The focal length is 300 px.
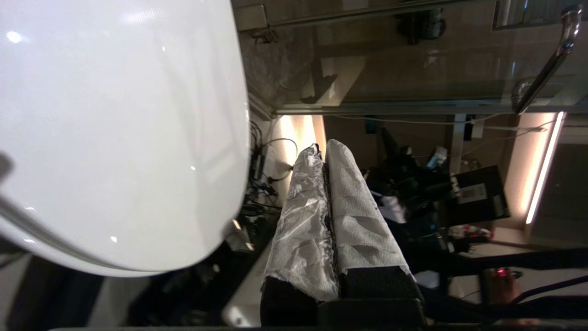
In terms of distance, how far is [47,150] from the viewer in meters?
0.239

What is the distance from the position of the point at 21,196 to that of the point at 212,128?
0.233m

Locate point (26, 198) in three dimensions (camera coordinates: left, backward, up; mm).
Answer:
(211, -231, -23)

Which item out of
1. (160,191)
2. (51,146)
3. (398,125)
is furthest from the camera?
(398,125)

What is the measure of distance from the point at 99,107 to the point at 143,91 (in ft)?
0.170

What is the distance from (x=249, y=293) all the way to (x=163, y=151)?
275 mm

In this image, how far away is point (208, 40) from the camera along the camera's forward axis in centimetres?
39.5

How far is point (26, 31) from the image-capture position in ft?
0.714

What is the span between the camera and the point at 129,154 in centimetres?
30.7

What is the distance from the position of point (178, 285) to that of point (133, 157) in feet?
1.430

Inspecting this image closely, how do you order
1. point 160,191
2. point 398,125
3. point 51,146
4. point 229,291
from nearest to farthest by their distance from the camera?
1. point 51,146
2. point 160,191
3. point 229,291
4. point 398,125

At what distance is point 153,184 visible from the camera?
340mm

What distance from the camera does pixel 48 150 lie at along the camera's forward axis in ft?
0.787

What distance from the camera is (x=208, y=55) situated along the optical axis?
0.399m

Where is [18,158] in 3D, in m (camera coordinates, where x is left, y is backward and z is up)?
(0.210, -0.223, 0.008)

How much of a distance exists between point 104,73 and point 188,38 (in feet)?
0.402

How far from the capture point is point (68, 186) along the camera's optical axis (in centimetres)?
25.6

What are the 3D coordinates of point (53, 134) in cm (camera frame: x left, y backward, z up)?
(19.9, -24.1, 2.9)

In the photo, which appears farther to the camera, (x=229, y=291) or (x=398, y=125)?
(x=398, y=125)

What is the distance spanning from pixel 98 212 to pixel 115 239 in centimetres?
3.7

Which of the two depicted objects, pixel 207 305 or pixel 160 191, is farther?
pixel 207 305

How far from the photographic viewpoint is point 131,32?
29.4 cm

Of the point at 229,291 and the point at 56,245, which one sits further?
the point at 229,291
